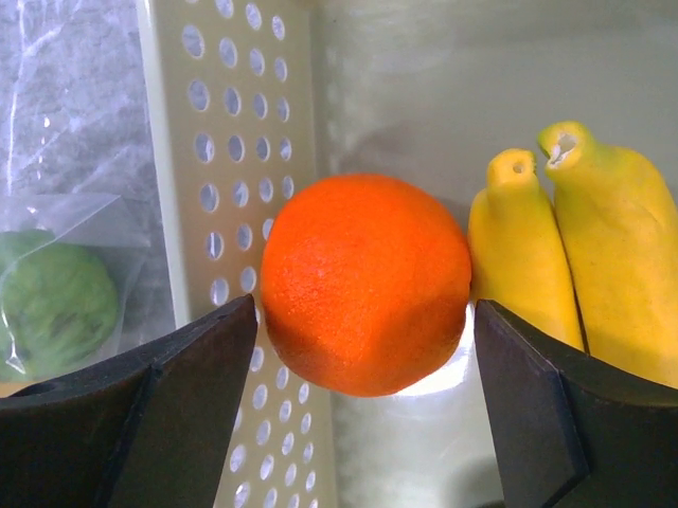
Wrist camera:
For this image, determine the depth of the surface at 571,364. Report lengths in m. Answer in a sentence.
The distance between the lens and the surface at 571,364 is 0.085 meters.

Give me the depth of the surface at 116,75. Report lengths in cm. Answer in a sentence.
In camera coordinates, the surface at 116,75 has a depth of 23.5 centimeters.

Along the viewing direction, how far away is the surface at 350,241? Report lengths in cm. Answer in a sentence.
The surface at 350,241 has a depth from the camera of 13.2 centimeters.

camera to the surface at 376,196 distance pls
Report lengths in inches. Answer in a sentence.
The surface at 376,196 appears at a camera distance of 5.5 inches.

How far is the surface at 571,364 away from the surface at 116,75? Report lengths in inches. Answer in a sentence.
The direct distance between the surface at 571,364 and the surface at 116,75 works out to 9.5 inches.

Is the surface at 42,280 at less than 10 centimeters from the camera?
No

